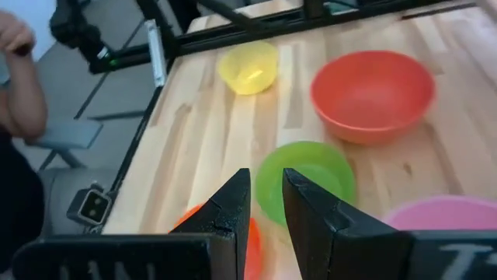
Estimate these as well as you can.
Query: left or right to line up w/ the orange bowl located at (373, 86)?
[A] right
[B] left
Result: [A]
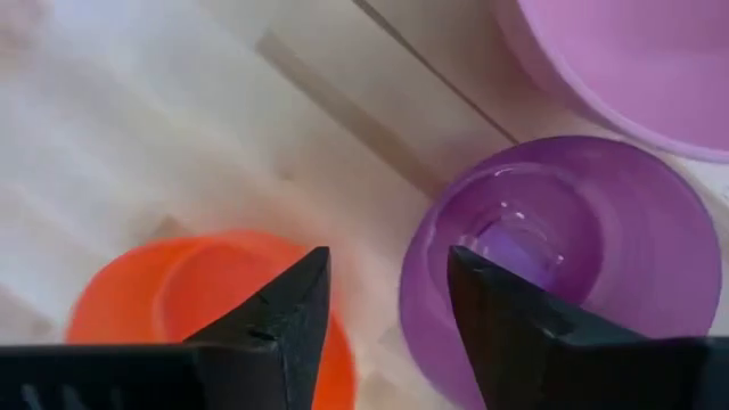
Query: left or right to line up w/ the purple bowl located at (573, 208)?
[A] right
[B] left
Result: [A]
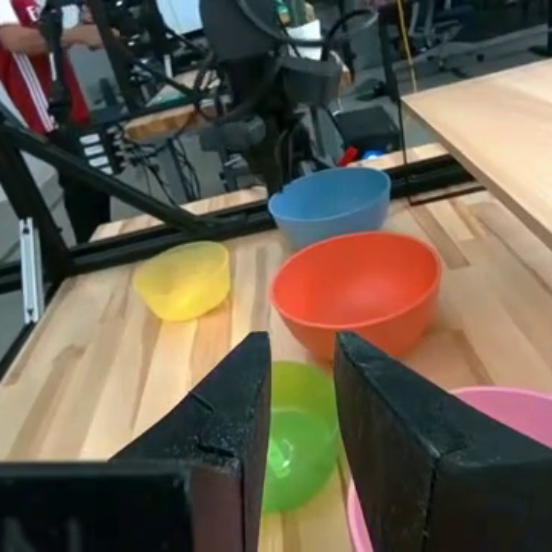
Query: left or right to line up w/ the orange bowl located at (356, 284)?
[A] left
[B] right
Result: [B]
